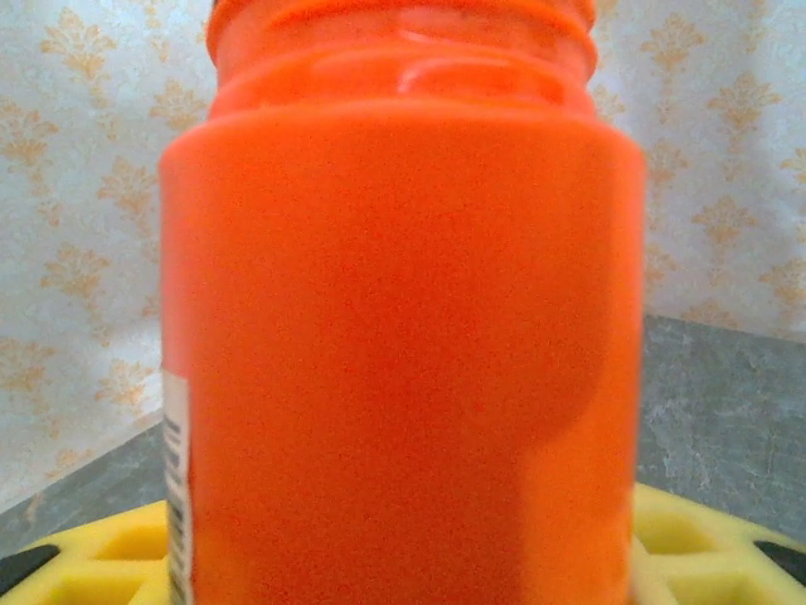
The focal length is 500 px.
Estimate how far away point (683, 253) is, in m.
0.581
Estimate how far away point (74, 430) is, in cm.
48.0
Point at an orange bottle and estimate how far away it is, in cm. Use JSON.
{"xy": [401, 202], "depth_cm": 4.2}
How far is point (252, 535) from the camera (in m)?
0.048
